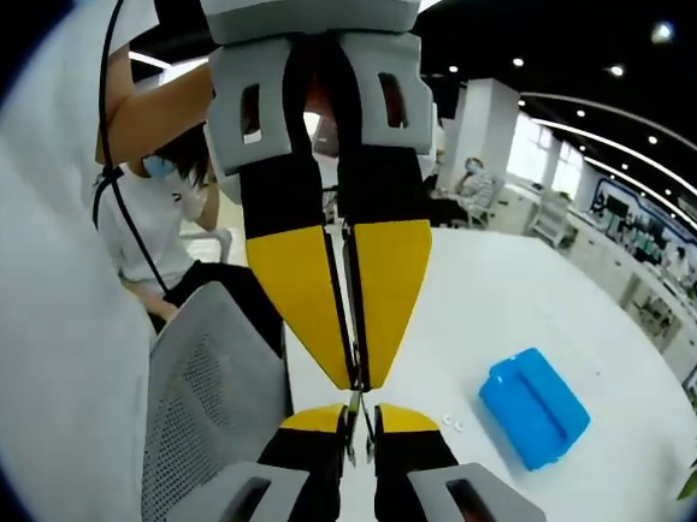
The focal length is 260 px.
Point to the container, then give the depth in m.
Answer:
[535,408], 0.259 m

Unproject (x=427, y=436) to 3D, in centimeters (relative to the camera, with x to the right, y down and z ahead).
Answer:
(2.6, 5.7, 6.6)

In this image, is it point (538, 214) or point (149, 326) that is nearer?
point (149, 326)

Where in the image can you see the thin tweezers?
(353, 404)

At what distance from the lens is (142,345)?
141 millimetres

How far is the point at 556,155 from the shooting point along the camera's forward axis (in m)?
4.11

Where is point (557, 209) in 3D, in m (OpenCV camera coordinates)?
(2.295, -0.632, 2.077)

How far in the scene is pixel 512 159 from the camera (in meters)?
4.18

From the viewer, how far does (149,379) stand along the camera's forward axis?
13.5 cm

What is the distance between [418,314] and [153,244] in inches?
29.23

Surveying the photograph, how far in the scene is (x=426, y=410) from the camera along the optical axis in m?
0.27

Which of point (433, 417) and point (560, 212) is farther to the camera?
point (560, 212)

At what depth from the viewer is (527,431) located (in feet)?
0.65

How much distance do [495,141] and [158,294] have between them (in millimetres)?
4488

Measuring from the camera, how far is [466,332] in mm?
408

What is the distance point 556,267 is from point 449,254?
0.50 meters

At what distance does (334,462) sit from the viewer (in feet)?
0.19

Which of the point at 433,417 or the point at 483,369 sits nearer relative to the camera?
the point at 433,417

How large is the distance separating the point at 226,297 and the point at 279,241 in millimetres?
228
